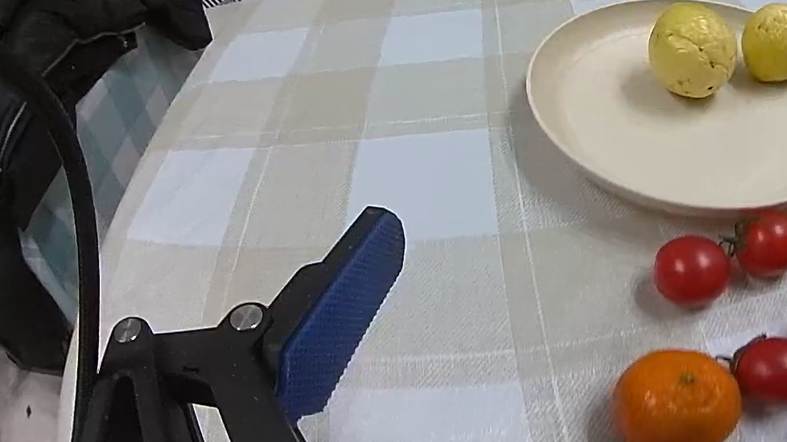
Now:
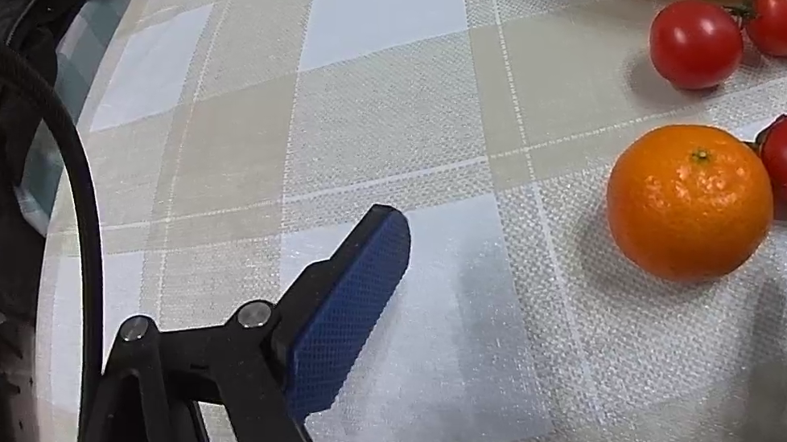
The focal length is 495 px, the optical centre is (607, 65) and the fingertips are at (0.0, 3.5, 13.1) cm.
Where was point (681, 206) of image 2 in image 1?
[670, 414]
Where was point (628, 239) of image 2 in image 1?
[627, 430]
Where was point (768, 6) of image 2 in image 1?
[756, 239]
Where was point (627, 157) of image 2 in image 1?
[630, 372]
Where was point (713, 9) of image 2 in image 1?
[709, 243]
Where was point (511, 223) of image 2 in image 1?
[532, 405]
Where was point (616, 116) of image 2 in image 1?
[622, 324]
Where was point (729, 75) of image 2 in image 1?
[718, 295]
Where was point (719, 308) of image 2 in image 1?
out of view
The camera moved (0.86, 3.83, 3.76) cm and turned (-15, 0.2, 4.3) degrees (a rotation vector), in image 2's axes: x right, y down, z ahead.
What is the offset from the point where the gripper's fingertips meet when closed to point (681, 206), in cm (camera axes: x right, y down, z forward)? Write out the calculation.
In image 1: (670, 414)
Lens distortion: too large to triangulate
Depth by eye ≈ 10.9 cm
Right of the camera = (x - centre x) · depth / focal length = (681 - 607) · 10.9 / 495 = 1.6 cm
Down from the camera = (y - centre y) · depth / focal length = (206 - 65) · 10.9 / 495 = 3.1 cm
From the fingertips = (right, down, depth) - fingertips = (1.6, 3.1, 10.9) - (0.0, 3.5, 13.1) = (1.6, -0.4, -2.2) cm
Between the fingers? yes
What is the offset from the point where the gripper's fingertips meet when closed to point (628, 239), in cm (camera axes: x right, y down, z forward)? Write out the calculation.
In image 1: (627, 430)
Lens distortion: too large to triangulate
Depth by eye ≈ 11.4 cm
Right of the camera ≈ 0.5 cm
Down from the camera ≈ 4.2 cm
From the fingertips = (right, down, depth) - fingertips = (0.5, 4.2, 11.4) - (0.0, 3.5, 13.1) = (0.5, 0.7, -1.7) cm
Between the fingers? yes
